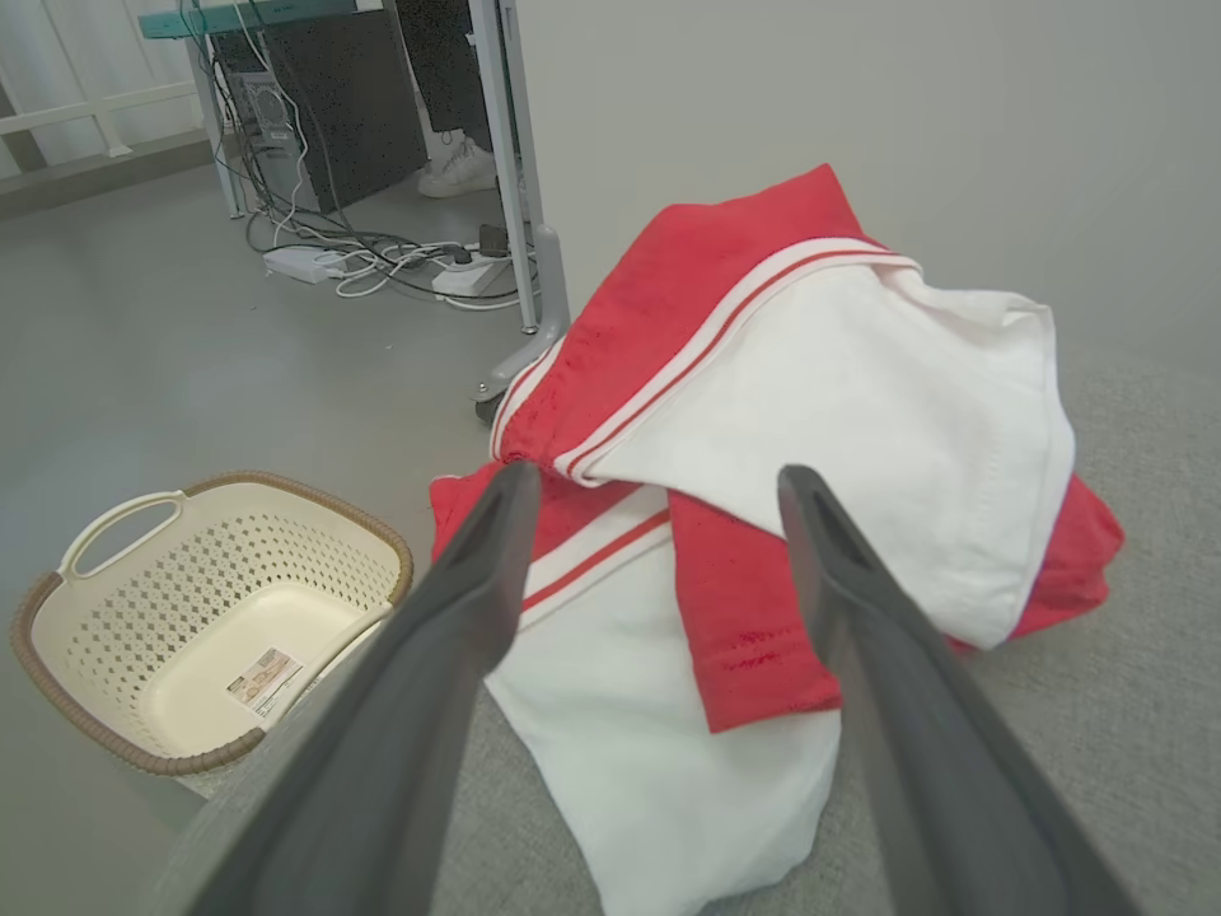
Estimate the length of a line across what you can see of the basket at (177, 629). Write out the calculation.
True size ≈ 28.3 cm
Opposite edges: (77, 728), (319, 491)
Size in the image = √((319 − 77)² + (728 − 491)²) = 339 px
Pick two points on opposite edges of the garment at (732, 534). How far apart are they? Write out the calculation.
True size ≈ 20.2 cm
Opposite edges: (512, 725), (1014, 293)
Size in the image = √((1014 − 512)² + (725 − 293)²) = 662 px
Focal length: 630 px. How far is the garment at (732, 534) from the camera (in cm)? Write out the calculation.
Distance from the camera = focal length × true size ÷ size in the image = 630 × 20.2 ÷ 662 = 19.2 cm
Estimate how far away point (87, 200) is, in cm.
190.6
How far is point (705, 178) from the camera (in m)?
0.756
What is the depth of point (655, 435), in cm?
18.1
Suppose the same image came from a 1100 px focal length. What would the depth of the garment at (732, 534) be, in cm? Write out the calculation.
Distance from the camera = focal length × true size ÷ size in the image = 1100 × 20.2 ÷ 662 = 33.6 cm
